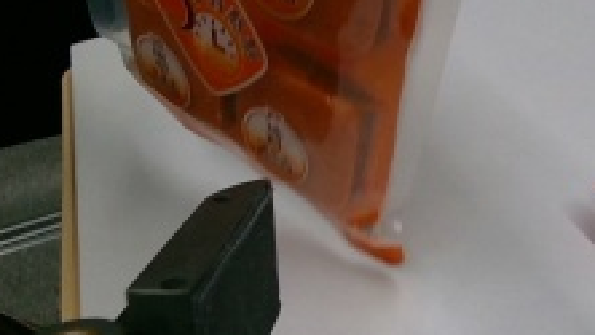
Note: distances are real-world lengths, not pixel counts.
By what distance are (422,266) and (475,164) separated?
79mm

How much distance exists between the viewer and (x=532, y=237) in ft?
0.878

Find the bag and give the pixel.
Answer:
[277,28]

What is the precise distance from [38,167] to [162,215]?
1361 millimetres

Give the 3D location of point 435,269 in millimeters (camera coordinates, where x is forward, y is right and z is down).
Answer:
(265, 64, 48)

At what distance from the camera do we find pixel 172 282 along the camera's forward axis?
0.074 m

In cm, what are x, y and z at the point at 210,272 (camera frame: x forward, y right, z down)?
(7.5, -1.0, 1.3)

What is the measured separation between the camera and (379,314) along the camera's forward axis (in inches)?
9.94

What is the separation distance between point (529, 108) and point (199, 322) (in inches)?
12.58

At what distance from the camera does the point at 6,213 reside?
1463 mm

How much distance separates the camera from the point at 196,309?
0.070 metres

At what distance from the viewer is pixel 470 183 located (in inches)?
11.96

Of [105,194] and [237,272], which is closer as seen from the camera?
[237,272]

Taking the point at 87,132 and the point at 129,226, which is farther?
the point at 87,132

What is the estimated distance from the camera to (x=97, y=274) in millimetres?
307

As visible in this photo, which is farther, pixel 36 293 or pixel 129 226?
pixel 36 293

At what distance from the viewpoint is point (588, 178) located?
29.0cm

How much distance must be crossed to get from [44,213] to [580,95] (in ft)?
4.371
